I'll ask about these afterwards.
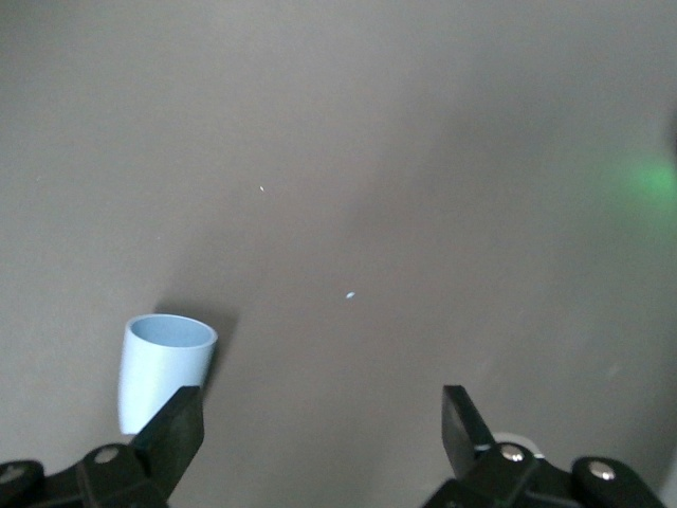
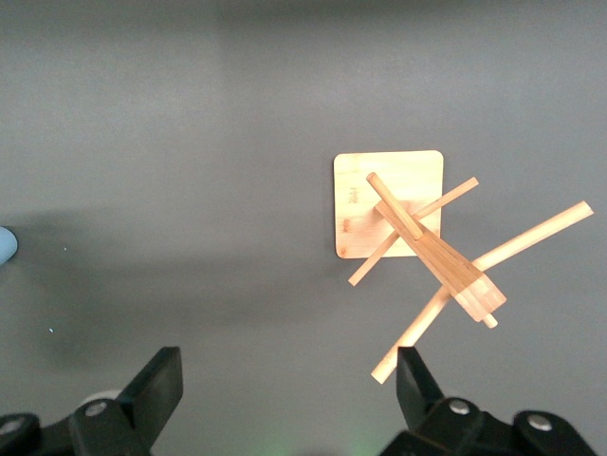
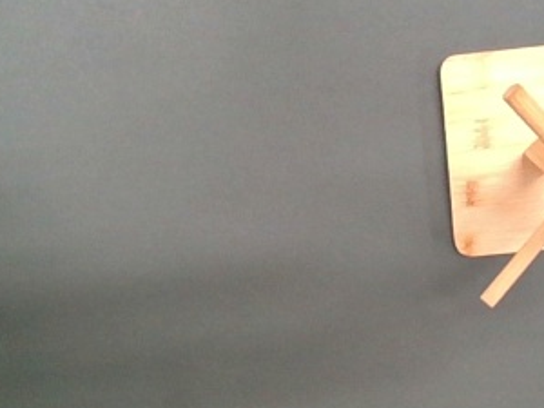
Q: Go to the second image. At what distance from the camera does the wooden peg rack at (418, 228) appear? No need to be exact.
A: 34 cm
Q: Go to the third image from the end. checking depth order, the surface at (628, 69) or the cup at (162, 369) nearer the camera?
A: The cup at (162, 369)
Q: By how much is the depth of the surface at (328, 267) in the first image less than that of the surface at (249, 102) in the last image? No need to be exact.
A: 12 cm
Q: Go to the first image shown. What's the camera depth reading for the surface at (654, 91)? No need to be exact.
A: 53 cm
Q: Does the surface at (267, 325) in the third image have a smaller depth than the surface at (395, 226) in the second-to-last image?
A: No
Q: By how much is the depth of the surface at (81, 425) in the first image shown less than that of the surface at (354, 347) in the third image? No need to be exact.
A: 19 cm
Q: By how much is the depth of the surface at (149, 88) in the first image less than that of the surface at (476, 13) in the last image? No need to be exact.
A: 13 cm
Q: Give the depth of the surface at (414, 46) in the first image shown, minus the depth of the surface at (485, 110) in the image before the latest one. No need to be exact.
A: -8 cm
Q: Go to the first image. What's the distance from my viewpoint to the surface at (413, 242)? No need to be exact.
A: 47 cm
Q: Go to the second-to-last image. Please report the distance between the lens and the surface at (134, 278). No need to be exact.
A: 60 cm
